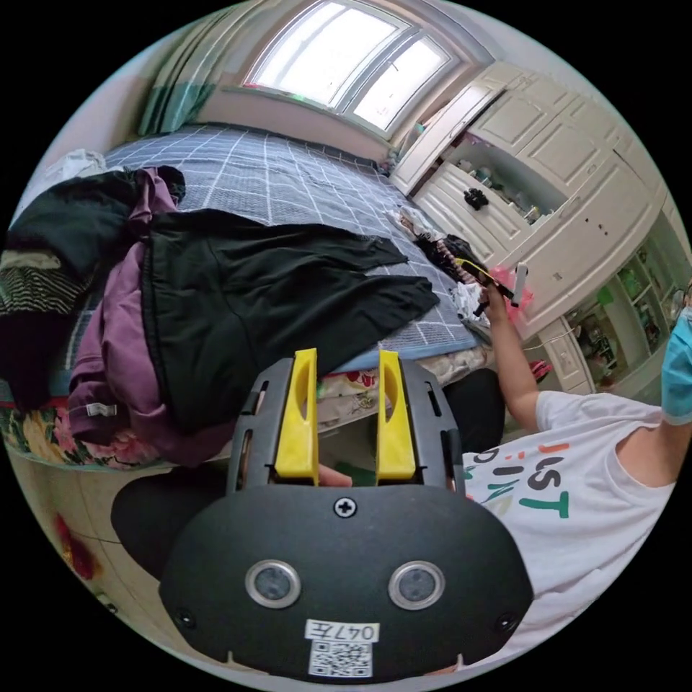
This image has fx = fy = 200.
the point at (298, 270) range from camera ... 357 millimeters
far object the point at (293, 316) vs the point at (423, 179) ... The point at (423, 179)
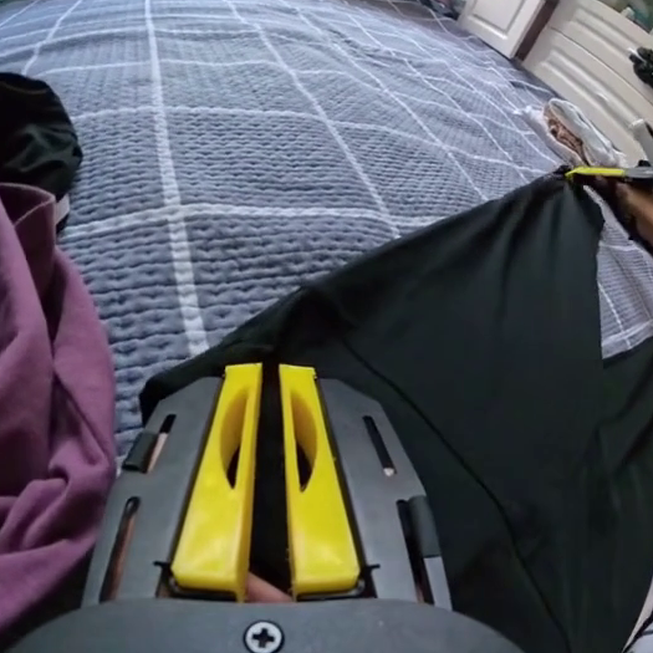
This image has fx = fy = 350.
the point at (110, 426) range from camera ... 104 millimeters
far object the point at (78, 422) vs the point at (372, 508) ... The point at (78, 422)
